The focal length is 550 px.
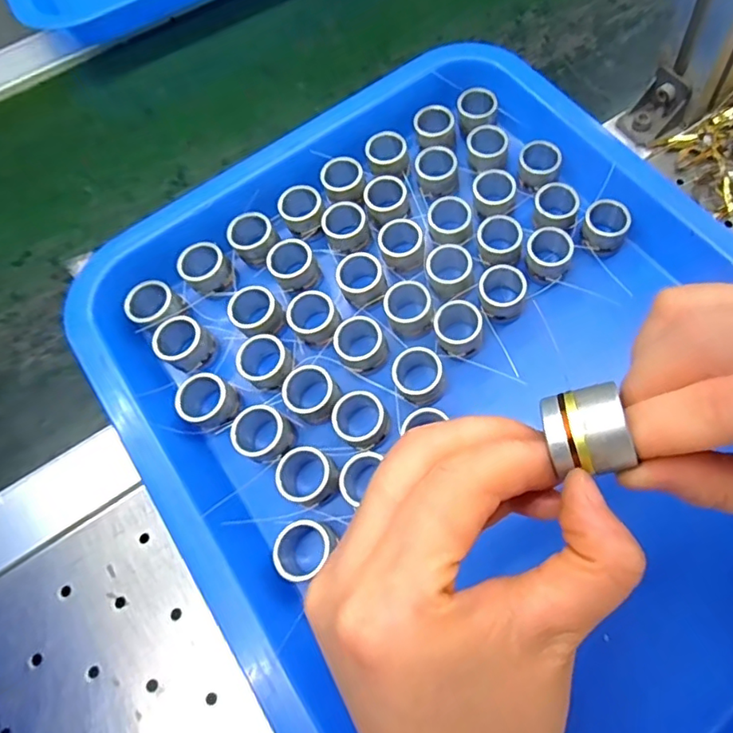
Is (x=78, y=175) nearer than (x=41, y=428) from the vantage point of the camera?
No

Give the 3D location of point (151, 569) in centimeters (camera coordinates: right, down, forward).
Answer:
(-9.8, 9.4, 29.7)

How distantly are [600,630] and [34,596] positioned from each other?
26.3cm

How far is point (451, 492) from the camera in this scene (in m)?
0.140

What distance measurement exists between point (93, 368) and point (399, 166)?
0.196 meters

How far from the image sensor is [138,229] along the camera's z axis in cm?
33.5

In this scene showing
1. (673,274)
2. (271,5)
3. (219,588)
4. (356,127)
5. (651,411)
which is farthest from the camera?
(271,5)

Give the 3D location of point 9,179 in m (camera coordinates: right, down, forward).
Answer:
(-0.240, -0.132, 0.421)

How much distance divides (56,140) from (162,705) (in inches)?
14.48

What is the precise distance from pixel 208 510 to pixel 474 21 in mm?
385

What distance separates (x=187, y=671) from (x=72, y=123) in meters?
0.372

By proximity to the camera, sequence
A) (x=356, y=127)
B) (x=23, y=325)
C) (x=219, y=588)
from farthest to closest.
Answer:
(x=23, y=325) → (x=356, y=127) → (x=219, y=588)

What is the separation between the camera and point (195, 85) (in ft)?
1.388

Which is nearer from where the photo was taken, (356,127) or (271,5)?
(356,127)

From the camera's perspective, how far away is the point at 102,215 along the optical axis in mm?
392

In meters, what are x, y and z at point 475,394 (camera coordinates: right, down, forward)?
(0.059, 0.014, 0.285)

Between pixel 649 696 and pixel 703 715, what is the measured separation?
0.024 m

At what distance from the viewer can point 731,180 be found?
0.283 meters

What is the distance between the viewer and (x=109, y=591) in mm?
296

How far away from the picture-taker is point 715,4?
0.252 metres

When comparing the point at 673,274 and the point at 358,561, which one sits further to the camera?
the point at 673,274

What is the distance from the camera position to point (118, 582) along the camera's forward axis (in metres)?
0.297

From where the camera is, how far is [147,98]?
0.426 m
